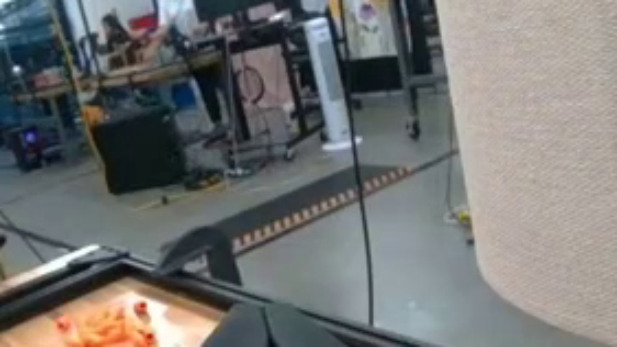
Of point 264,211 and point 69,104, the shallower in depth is point 264,211.
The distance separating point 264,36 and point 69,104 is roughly 1.6 metres.
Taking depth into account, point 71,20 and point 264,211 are 2.2 metres apart.
